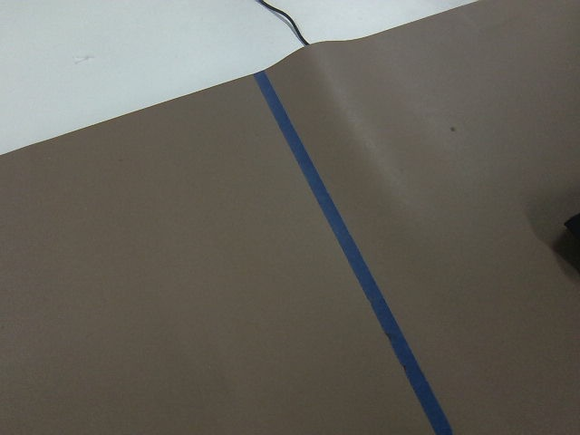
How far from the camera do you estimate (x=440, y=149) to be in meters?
0.328

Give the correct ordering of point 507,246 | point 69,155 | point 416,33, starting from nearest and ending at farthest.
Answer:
point 507,246, point 69,155, point 416,33

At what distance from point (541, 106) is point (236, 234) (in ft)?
0.886

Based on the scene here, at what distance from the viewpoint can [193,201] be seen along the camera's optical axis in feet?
1.023

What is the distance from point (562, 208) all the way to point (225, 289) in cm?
24.9

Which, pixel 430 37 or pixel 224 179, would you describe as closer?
pixel 224 179

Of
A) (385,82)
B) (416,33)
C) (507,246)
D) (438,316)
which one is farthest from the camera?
(416,33)

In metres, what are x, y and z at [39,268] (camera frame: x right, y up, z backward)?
(-0.174, -0.034, -0.292)

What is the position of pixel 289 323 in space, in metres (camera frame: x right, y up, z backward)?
(-0.001, -0.067, -0.274)

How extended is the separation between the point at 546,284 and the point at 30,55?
58.6 cm

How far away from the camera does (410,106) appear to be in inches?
13.63

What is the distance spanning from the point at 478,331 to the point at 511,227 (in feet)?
0.267

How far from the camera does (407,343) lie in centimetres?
26.7

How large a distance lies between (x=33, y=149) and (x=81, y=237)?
0.304 feet

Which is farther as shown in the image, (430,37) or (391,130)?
(430,37)

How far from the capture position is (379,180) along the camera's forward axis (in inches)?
12.47

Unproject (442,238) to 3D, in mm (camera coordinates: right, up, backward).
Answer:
(107, -13, -297)

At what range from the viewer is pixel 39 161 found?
0.327 metres

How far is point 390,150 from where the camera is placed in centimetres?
32.8

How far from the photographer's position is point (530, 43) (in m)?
0.375

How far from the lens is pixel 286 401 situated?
0.837 ft

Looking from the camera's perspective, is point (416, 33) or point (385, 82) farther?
point (416, 33)

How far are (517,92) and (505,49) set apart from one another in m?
0.049
